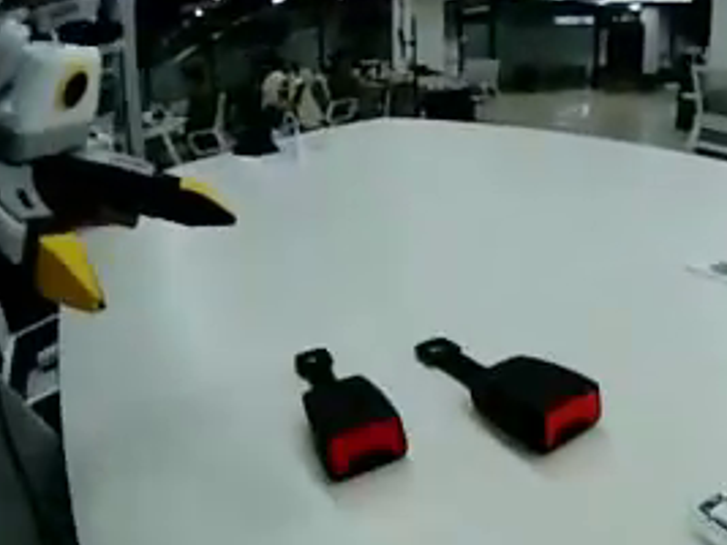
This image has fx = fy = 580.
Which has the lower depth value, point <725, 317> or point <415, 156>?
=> In the comparison between point <725, 317> and point <415, 156>, the closer to the camera is point <725, 317>.
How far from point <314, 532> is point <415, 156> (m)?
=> Point <415, 156> and point <314, 532> are 1.017 metres apart.
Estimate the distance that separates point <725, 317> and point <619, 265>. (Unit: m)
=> Measured point to point, point <725, 317> and point <619, 265> are 0.142 metres apart.
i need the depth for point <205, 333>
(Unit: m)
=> From where the picture was taken, point <205, 333> is about 0.521 metres away.
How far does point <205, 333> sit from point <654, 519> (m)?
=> The vector from point <654, 519> to point <205, 333> has a length of 0.412 metres.
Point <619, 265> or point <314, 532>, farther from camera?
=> Between point <619, 265> and point <314, 532>, the object deeper in the scene is point <619, 265>.
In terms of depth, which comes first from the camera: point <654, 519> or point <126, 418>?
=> Between point <654, 519> and point <126, 418>, the one more in the foreground is point <654, 519>.
